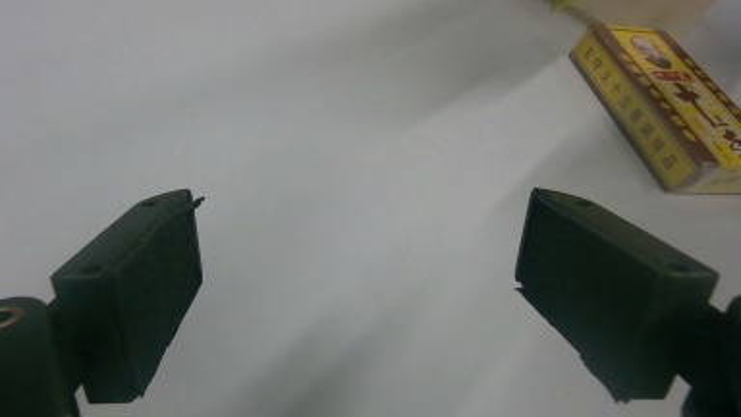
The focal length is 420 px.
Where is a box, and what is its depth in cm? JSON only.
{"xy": [674, 112], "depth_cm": 22.2}
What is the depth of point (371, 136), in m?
0.206
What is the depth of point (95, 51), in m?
0.206
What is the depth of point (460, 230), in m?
0.182
